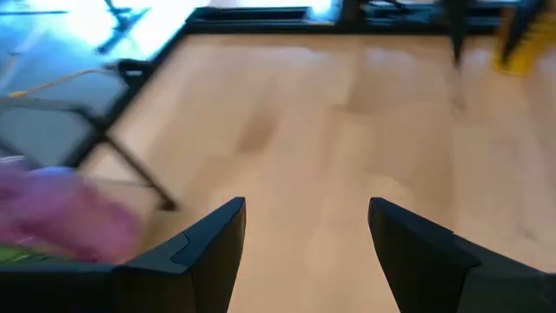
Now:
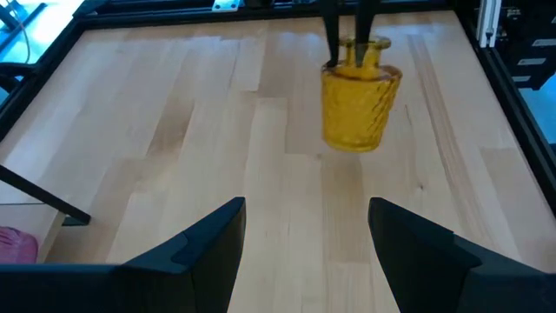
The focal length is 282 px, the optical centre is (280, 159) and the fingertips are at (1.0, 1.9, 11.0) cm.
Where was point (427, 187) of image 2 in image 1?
[538, 239]
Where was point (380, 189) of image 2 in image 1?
[476, 229]
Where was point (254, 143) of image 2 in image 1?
[337, 158]
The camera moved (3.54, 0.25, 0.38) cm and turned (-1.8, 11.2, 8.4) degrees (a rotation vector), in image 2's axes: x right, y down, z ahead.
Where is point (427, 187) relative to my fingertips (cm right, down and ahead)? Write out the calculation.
Same point in image 1: (538, 239)
Lens distortion: small
Without the rotation = (538, 239) rotated by (1.8, -11.2, -8.4) degrees = (457, 190)
Disparity in x = 457 - 427 = 30 px
Pixels from centre = 457 - 280 = 177 px
Depth = (focal length * move right - pixels from centre * move ahead) / disparity = (282 * 3.54 - 177 * 0.38) / 30 = (998.28 - 67.26) / 30 = 931.02 / 30 = 31.0 cm
Right of the camera = (x - centre x) * depth / focal length = (427 - 280) * 31.0 / 282 = 16.2 cm
Down from the camera = (y - centre y) * depth / focal length = (187 - 159) * 31.0 / 282 = 3.1 cm
Offset = (right, down, depth) - fingertips = (16.2, 3.1, 31.0) - (1.0, 1.9, 11.0) = (15.2, 1.2, 20.0) cm
Is that point where the fingertips would close? no
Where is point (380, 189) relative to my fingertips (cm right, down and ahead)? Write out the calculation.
Same point in image 1: (476, 229)
Lens distortion: small
Without the rotation = (476, 229) rotated by (1.8, -11.2, -8.4) degrees = (409, 190)
Disparity in x = 409 - 380 = 29 px
Pixels from centre = 409 - 280 = 129 px
Depth = (focal length * move right - pixels from centre * move ahead) / disparity = (282 * 3.54 - 129 * 0.38) / 29 = (998.28 - 49.02) / 29 = 949.26 / 29 = 32.7 cm
Right of the camera = (x - centre x) * depth / focal length = (380 - 280) * 32.7 / 282 = 11.6 cm
Down from the camera = (y - centre y) * depth / focal length = (189 - 159) * 32.7 / 282 = 3.5 cm
Offset = (right, down, depth) - fingertips = (11.6, 3.5, 32.7) - (1.0, 1.9, 11.0) = (10.6, 1.6, 21.7) cm
Is that point where the fingertips would close? no
